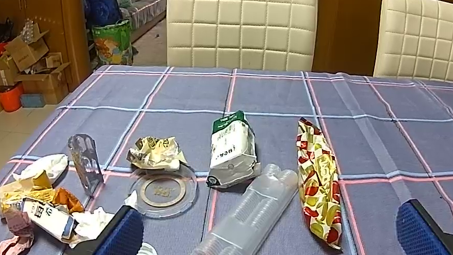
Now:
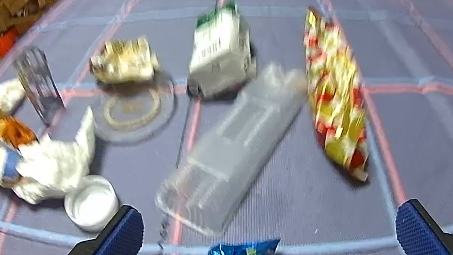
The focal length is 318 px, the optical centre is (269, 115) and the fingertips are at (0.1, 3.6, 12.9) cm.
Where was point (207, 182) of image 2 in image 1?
[227, 249]
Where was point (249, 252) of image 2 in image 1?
out of view
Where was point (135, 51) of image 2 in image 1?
[166, 147]
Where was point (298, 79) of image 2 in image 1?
[292, 176]
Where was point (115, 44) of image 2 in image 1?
[149, 140]
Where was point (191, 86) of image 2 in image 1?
[211, 180]
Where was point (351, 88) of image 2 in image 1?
[331, 183]
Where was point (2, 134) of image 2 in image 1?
[53, 199]
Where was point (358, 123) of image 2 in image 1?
[334, 210]
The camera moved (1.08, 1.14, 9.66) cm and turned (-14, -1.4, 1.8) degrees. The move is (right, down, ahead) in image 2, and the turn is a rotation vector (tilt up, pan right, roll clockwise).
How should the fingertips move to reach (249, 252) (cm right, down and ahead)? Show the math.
Match in image 1: out of view, so can't triangulate
Depth ≈ 16.7 cm
Right of the camera ≈ -1.1 cm
Down from the camera ≈ 7.7 cm
From the fingertips = (right, down, depth) - fingertips = (-1.1, 7.7, 16.7) - (0.1, 3.6, 12.9) = (-1.2, 4.1, 3.8) cm
Would closing now pinch that exact spot? no
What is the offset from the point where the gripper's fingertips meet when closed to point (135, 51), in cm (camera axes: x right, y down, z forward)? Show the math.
Match in image 1: (166, 147)
Lens distortion: too large to triangulate
Depth ≈ 28.8 cm
Right of the camera ≈ -13.1 cm
Down from the camera ≈ -6.3 cm
From the fingertips = (right, down, depth) - fingertips = (-13.1, -6.3, 28.8) - (0.1, 3.6, 12.9) = (-13.2, -9.9, 15.9) cm
Would closing now pinch that exact spot? no
